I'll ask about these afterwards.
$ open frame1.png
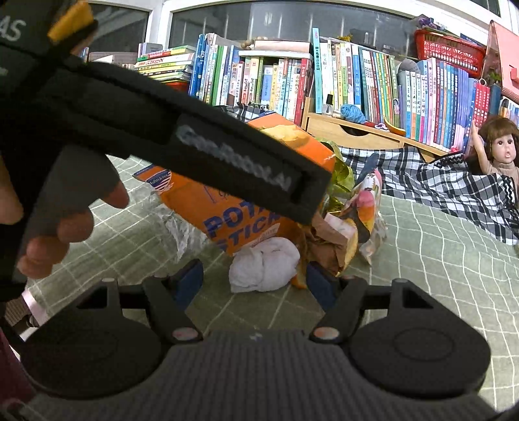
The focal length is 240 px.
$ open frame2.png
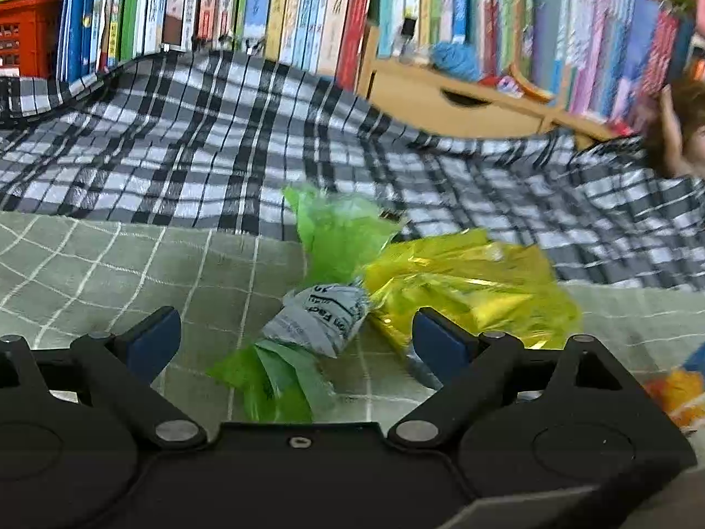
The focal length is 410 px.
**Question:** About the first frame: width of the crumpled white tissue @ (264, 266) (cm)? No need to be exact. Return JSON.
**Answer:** {"result_cm": 5}

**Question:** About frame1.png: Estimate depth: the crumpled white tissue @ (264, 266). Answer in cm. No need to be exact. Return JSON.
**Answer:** {"result_cm": 15}

